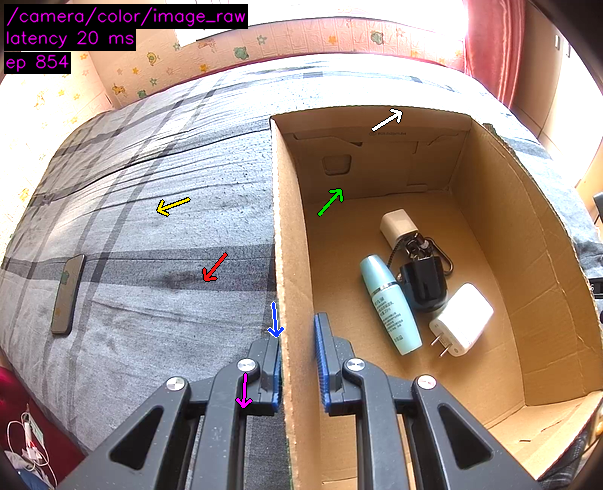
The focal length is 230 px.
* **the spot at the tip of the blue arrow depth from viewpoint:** 10 cm.
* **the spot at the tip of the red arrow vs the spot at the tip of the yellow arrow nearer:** The spot at the tip of the red arrow.
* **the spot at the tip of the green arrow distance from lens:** 25 cm.
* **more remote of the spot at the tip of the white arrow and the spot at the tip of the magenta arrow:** The spot at the tip of the white arrow.
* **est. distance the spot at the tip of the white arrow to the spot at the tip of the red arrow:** 26 cm.
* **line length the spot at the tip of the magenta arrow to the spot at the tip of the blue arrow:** 4 cm.
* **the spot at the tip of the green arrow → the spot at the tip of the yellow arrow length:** 27 cm.
